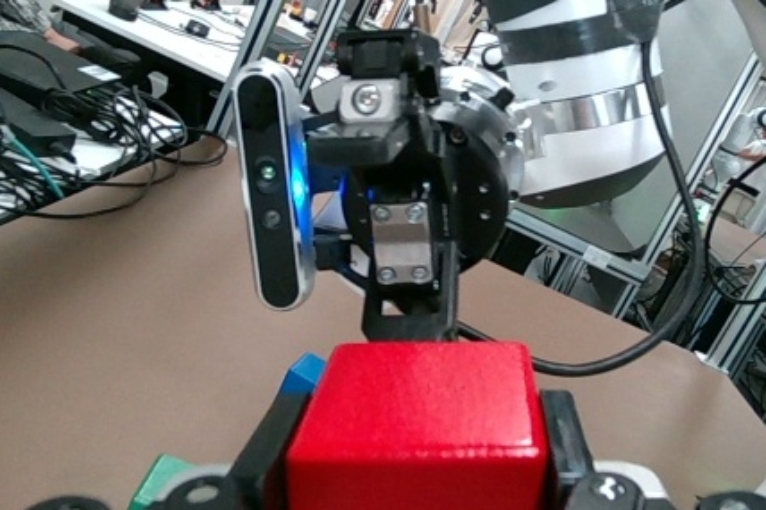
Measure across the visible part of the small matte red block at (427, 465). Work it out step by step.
True size ≈ 4.8 cm
Opposite edges: (287, 465), (546, 465)
Size in the image = 546 − 287 = 259 px
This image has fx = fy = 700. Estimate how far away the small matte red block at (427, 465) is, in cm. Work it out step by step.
Distance = focal length × true size / size in the image = 700 × 4.8 / 259 = 13.0 cm
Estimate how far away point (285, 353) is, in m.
0.826
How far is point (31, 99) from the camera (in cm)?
103.8
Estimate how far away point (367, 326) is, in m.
0.347
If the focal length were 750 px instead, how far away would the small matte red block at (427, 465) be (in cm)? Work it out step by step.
Distance = focal length × true size / size in the image = 750 × 4.8 / 259 = 13.9 cm
